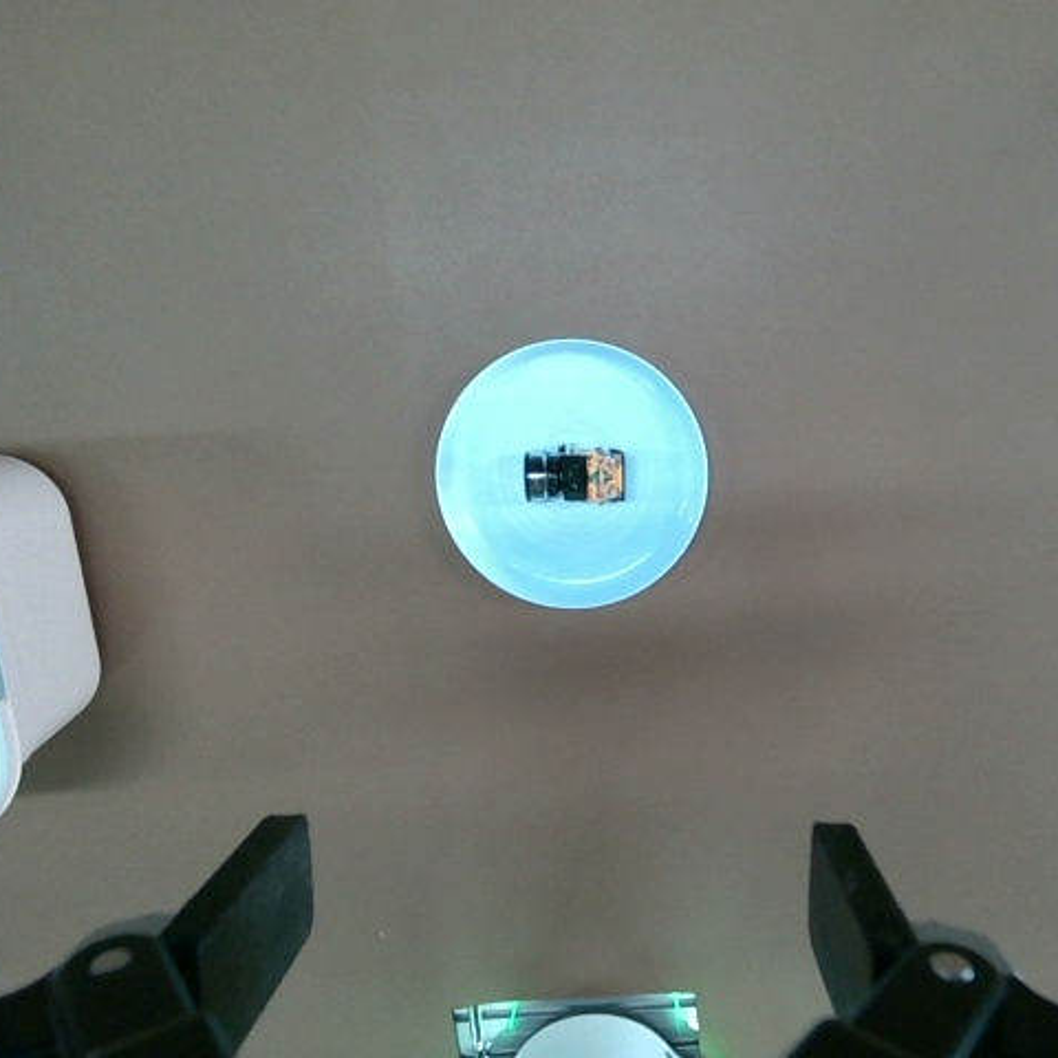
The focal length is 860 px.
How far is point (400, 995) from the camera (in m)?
0.686
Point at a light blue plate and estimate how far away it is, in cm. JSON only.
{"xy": [567, 391], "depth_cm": 58.5}
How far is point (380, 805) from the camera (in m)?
0.649
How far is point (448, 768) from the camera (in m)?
0.644
